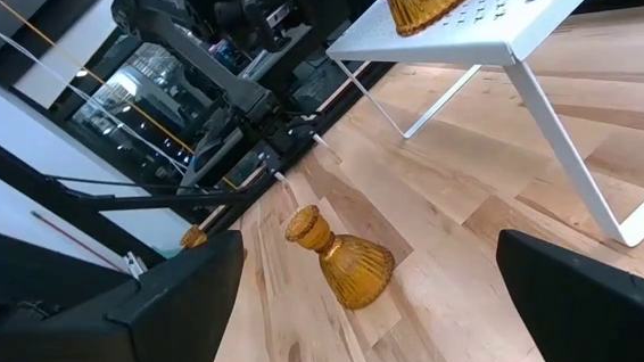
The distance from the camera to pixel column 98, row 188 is 77.7 cm.
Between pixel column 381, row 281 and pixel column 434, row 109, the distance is 26.5 cm.
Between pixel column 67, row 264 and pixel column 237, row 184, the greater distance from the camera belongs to pixel column 67, row 264.
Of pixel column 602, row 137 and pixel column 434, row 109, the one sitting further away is pixel column 434, row 109.
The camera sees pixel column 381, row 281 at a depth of 32.8 cm.
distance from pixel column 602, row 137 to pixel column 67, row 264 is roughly 346.8 cm
